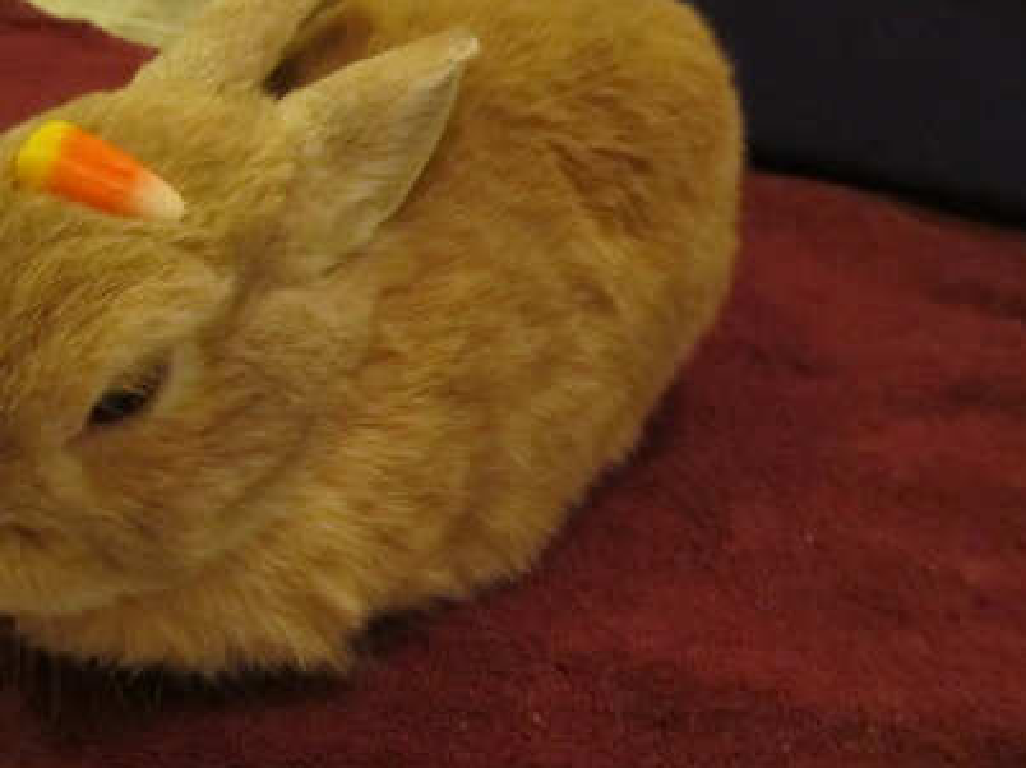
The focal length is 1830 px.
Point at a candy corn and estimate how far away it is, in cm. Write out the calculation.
Pixel: (93, 174)
Endpoints: (24, 146), (182, 210)
Size in pixels = √((182 − 24)² + (210 − 146)²) = 170 px
Physical size ≈ 2.1 cm
Depth = focal length × physical size ÷ size in pixels = 1830 × 2.1 ÷ 170 = 22.6 cm
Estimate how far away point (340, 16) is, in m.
0.276
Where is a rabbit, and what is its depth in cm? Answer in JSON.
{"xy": [304, 304], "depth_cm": 24.5}
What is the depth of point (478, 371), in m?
0.264
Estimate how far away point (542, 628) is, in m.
0.290
